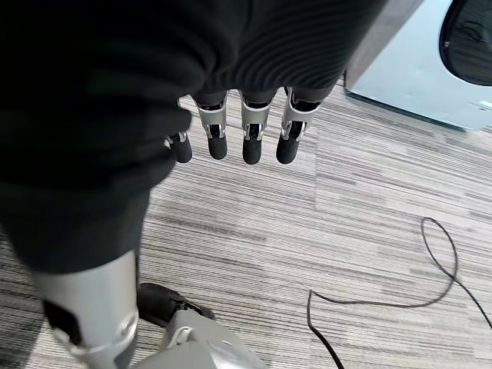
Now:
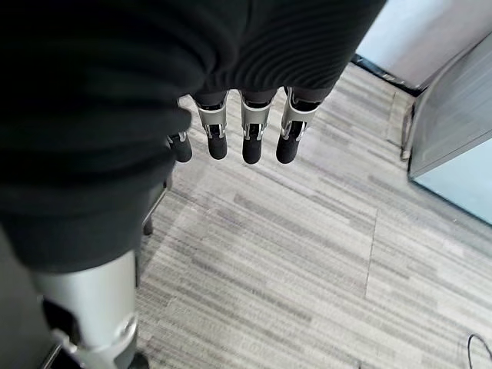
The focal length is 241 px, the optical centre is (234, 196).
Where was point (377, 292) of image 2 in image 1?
[327, 201]
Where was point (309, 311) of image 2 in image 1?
[263, 232]
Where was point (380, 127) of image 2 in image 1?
hidden
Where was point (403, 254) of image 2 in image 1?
[348, 163]
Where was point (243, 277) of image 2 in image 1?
[191, 216]
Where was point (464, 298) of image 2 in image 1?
[412, 191]
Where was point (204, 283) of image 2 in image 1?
[152, 229]
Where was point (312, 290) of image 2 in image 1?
[263, 213]
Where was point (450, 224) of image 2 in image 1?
[389, 127]
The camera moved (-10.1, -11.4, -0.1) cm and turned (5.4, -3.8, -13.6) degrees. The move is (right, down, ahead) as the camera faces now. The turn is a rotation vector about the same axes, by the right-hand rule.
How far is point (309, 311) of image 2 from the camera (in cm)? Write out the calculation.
Match in image 1: (263, 232)
Lens distortion: small
Without the rotation = (263, 232) rotated by (-5.4, 3.8, 13.6) degrees = (268, 264)
Shift in y = 264 − 311 = -47 px
Pixels from centre = 264 − 196 = 68 px
Depth = (focal length × move down − pixels from centre × move ahead) / shift = (241 × (-11.4) − 68 × (-0.1)) / (-47) = (-2747.4 − (-6.8)) / (-47) = -2740.6 / (-47) = 58.3 cm
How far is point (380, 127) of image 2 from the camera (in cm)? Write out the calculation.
Match in image 1: hidden, so can't triangulate
Depth by eye ≈ 91.8 cm
